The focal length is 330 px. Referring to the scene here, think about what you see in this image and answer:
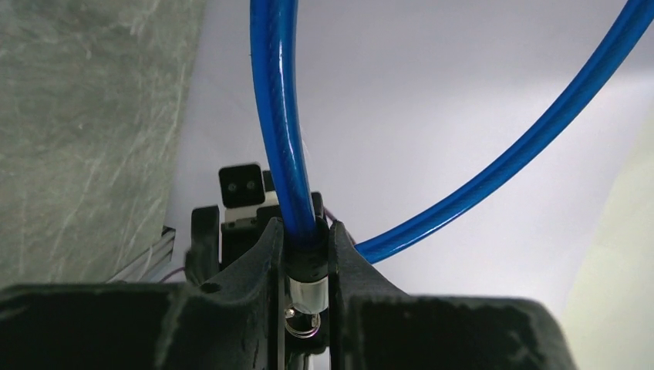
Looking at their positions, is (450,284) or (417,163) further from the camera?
(450,284)

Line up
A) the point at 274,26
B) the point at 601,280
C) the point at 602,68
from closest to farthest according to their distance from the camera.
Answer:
the point at 274,26, the point at 602,68, the point at 601,280

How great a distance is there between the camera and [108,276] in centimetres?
44.9

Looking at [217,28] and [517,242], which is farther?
[517,242]

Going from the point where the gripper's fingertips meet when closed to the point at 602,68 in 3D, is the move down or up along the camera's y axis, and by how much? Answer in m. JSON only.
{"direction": "up", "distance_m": 0.071}

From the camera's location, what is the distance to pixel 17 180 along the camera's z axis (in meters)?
0.264

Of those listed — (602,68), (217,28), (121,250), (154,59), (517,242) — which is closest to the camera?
(602,68)

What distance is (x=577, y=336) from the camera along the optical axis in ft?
2.858

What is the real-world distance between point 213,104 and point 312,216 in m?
0.559

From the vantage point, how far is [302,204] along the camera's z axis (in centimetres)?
12.5

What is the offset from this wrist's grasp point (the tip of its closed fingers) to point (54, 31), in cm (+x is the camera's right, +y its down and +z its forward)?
(-21.0, -14.1, 11.2)

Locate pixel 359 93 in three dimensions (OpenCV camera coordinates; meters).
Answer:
(0.062, -0.177, 0.631)

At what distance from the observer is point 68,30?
0.903 feet

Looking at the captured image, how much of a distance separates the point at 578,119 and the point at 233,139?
0.688 meters

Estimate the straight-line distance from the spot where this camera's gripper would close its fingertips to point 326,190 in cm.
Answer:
51.3

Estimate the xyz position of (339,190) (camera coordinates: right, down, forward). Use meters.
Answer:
(0.027, 0.007, 0.663)

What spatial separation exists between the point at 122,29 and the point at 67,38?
0.079m

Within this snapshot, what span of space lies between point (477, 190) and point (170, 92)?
1.552 feet

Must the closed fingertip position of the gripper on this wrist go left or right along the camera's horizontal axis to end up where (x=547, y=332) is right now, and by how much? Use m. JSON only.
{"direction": "right", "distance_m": 0.028}

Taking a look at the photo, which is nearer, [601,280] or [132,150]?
[132,150]

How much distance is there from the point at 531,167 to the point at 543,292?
0.290 meters

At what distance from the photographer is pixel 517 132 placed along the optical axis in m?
0.659

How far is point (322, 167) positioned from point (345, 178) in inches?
1.93

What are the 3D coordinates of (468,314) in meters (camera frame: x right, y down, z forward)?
(0.014, 0.012, 0.033)

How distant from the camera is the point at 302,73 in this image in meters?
0.620

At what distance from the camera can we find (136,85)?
0.397 meters

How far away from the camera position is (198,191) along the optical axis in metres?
0.652
